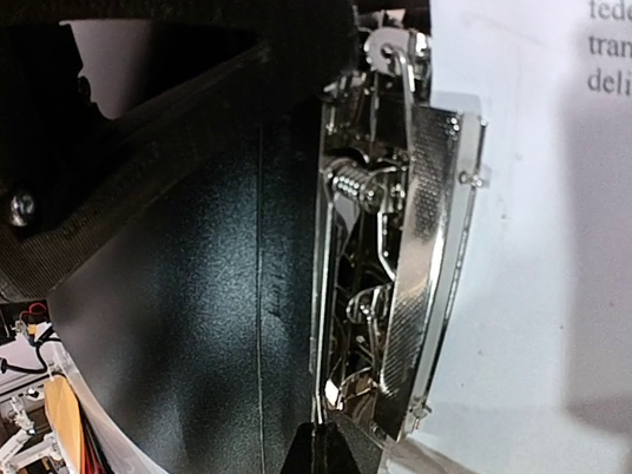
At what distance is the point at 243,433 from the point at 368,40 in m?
0.126

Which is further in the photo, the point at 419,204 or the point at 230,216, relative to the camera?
the point at 230,216

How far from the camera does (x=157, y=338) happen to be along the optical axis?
14.8 centimetres

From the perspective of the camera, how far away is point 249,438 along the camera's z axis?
126 millimetres

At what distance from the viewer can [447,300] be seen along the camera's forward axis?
0.226 feet

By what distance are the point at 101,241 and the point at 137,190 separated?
0.039 ft

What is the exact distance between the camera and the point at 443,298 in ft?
0.223

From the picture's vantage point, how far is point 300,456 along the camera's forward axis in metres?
0.076

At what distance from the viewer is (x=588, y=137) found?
0.151ft

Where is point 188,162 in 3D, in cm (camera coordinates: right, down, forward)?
(-2.0, -1.2, 6.1)

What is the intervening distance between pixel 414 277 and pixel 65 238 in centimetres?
6.1

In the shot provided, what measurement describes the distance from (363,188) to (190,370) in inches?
4.07

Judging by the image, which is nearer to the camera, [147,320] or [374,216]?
[374,216]

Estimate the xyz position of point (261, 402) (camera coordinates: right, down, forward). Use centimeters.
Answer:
(-1.7, 5.1, 11.5)

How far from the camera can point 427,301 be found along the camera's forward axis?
68mm

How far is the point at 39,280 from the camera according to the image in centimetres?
6.2

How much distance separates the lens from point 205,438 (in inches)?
5.80

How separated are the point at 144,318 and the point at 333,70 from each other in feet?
0.431

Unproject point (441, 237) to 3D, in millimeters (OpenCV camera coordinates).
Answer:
(20, 0, 63)

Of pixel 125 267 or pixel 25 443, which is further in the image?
pixel 25 443

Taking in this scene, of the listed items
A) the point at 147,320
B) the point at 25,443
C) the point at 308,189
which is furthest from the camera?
the point at 25,443

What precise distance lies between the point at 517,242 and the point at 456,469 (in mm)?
55

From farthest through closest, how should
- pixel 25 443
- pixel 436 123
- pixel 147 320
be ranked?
pixel 25 443 > pixel 147 320 > pixel 436 123
